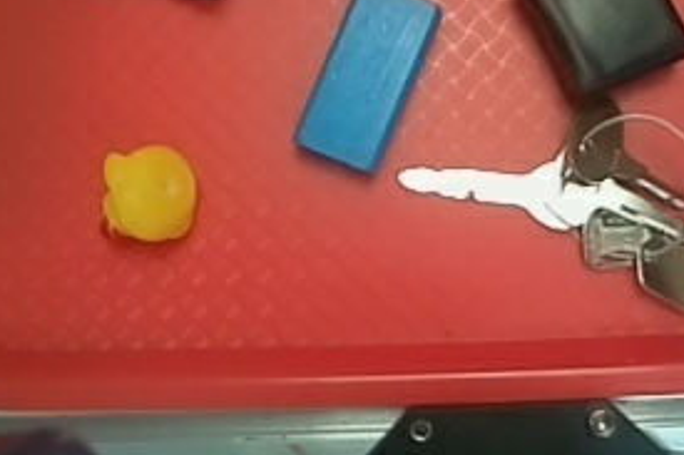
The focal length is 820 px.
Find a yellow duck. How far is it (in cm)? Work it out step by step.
Position in the image: (150, 205)
Opposite edges: (149, 147), (149, 239)
Span in pixels = 239 - 147 = 92 px
True span: about 3.3 cm
Depth = focal length * true span / span in pixels = 820 * 3.3 / 92 = 29.4 cm
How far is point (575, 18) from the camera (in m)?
0.293
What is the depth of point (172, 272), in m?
0.303
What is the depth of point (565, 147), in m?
0.306
